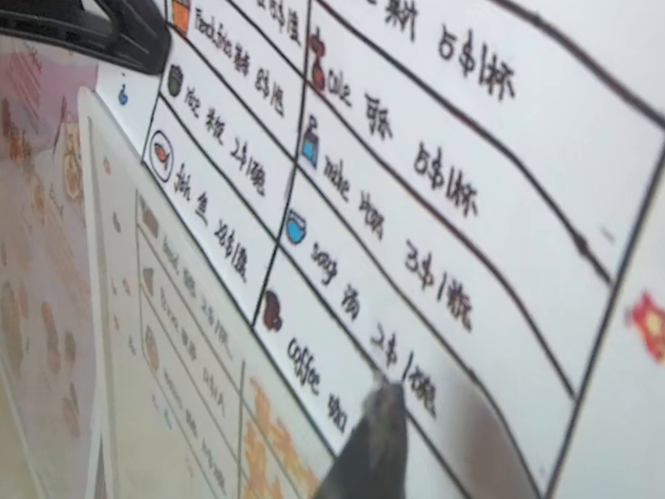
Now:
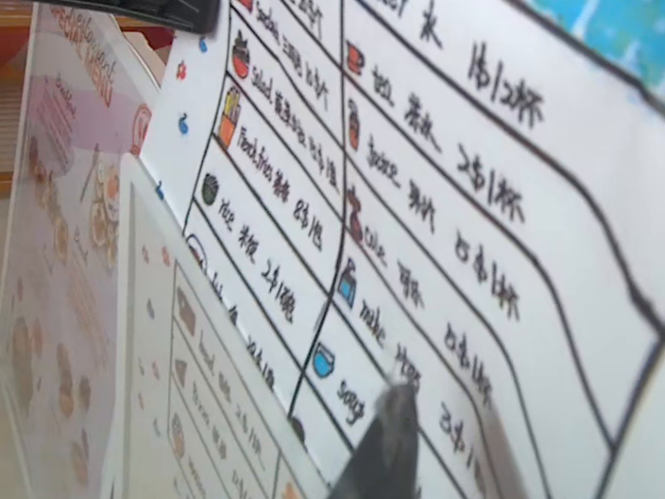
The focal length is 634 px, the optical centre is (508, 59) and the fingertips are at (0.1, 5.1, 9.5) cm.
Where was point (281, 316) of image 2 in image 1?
[253, 190]
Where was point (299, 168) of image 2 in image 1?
[258, 34]
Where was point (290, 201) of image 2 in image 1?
[251, 73]
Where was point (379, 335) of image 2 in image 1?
[343, 188]
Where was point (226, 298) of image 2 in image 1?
[194, 187]
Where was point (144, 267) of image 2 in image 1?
[106, 180]
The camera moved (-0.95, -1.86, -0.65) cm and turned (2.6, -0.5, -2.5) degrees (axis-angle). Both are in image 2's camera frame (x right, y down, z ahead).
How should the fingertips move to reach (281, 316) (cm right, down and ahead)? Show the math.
Same point in image 1: (253, 190)
Lens distortion: small, but non-square pixels can throw off triangulation
Depth by eye ≈ 16.0 cm
Right of the camera ≈ -5.7 cm
Down from the camera ≈ 6.1 cm
From the fingertips = (right, down, depth) - fingertips = (-5.7, 6.1, 16.0) - (0.1, 5.1, 9.5) = (-5.8, 1.0, 6.5) cm
If I closed now, would that point be between the fingertips? no
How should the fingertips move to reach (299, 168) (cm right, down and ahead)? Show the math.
Same point in image 1: (258, 34)
Lens distortion: small, but non-square pixels can throw off triangulation
Depth by eye ≈ 15.1 cm
Right of the camera ≈ -5.0 cm
Down from the camera ≈ 2.4 cm
From the fingertips = (right, down, depth) - fingertips = (-5.0, 2.4, 15.1) - (0.1, 5.1, 9.5) = (-5.1, -2.7, 5.6) cm
If I closed now, would that point be between the fingertips? no
